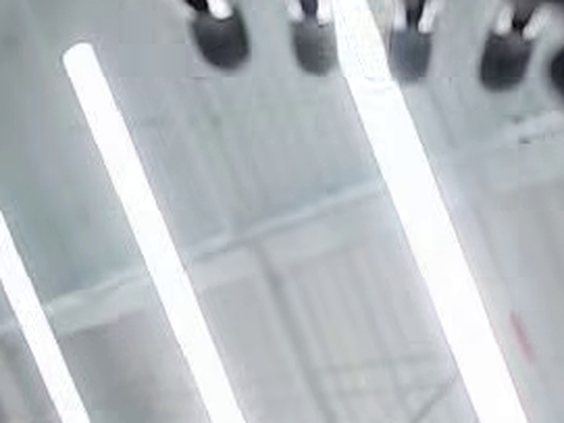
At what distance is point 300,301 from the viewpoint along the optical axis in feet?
7.904

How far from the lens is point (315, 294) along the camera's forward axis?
2362 mm

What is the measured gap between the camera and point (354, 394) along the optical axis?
2.341 metres

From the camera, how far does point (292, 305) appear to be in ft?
7.993

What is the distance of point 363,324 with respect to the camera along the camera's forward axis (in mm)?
2255

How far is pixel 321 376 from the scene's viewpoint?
7.931 feet
